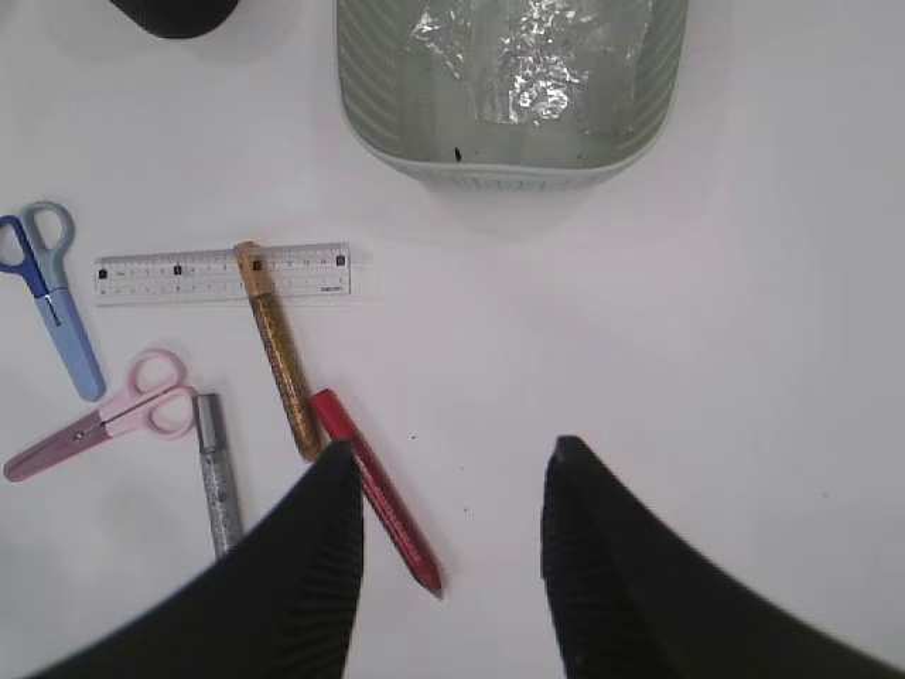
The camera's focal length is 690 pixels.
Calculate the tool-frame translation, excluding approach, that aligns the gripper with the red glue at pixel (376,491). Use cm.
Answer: Aligning the claw with the red glue at pixel (376,491) in gripper coordinates takes 3.7 cm left and 17.7 cm down.
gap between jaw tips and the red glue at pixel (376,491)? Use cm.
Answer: The gap between the jaw tips and the red glue at pixel (376,491) is about 27.9 cm.
